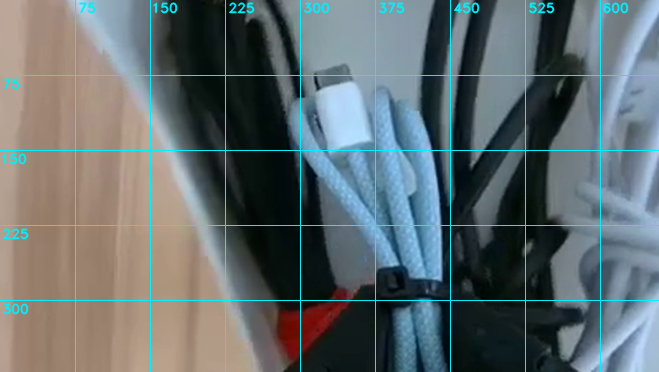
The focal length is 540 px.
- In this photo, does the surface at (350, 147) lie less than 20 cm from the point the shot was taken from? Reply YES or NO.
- YES
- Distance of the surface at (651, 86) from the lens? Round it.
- The surface at (651, 86) is at a depth of 11 cm.
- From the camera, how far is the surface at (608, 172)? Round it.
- The estimated depth of the surface at (608, 172) from the camera is 12 cm.
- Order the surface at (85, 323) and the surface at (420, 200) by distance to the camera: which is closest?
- The nearer to the camera, of the surface at (85, 323) and the surface at (420, 200), is the surface at (420, 200).
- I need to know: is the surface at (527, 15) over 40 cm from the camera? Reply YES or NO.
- NO
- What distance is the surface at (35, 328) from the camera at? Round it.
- The surface at (35, 328) is at a depth of 16 cm.
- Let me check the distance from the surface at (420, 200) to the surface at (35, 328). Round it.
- The distance of the surface at (420, 200) from the surface at (35, 328) is about 12 cm.
